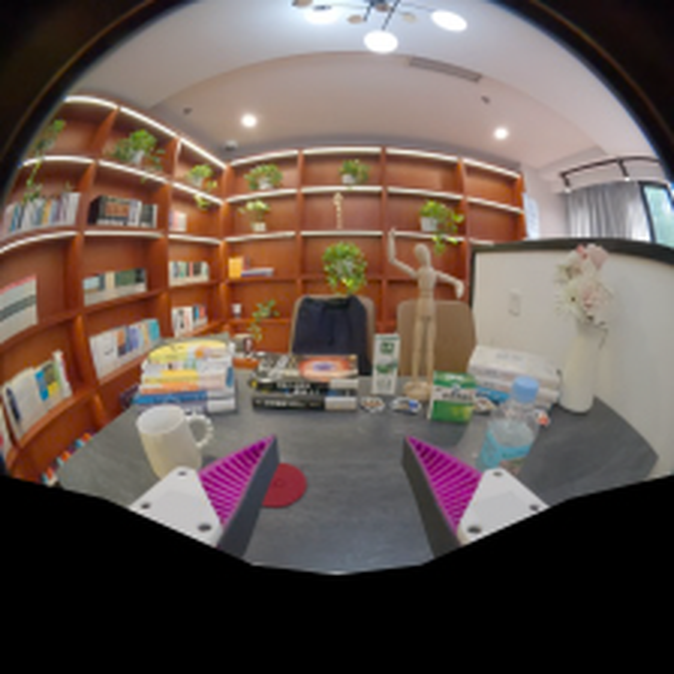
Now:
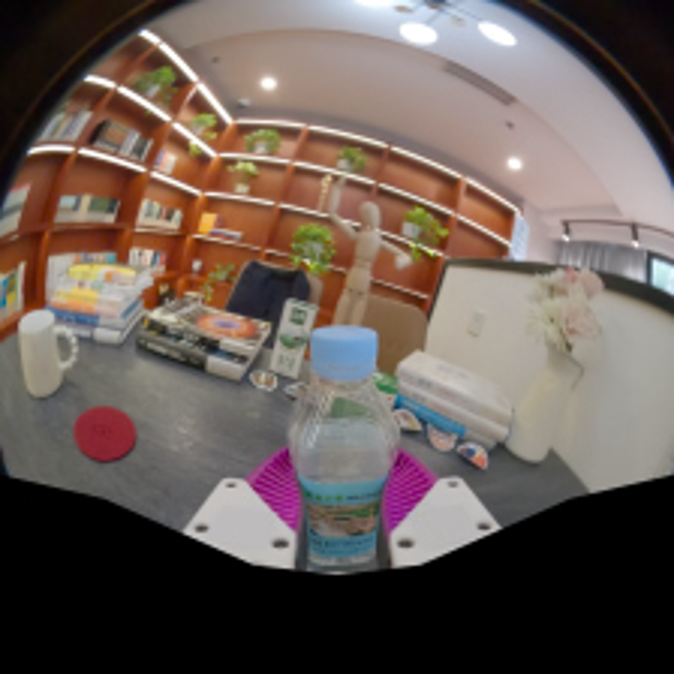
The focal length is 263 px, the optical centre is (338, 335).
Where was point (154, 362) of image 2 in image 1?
[277, 415]
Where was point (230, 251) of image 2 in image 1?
[265, 287]
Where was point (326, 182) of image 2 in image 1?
[337, 200]
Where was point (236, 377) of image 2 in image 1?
[352, 407]
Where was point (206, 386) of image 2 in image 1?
[332, 421]
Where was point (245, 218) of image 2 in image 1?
[271, 253]
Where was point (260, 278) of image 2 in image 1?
[316, 312]
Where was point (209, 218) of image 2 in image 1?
[235, 262]
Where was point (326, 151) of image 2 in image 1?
[327, 171]
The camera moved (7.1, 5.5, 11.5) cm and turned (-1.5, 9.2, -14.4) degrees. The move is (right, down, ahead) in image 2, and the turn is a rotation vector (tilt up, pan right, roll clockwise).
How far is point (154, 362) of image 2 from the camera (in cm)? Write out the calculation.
In image 1: (277, 415)
Lens distortion: too large to triangulate
Estimated depth ≈ 34.5 cm
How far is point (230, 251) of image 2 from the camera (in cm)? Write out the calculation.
In image 1: (265, 287)
Lens distortion: too large to triangulate
Estimated depth ≈ 235.1 cm
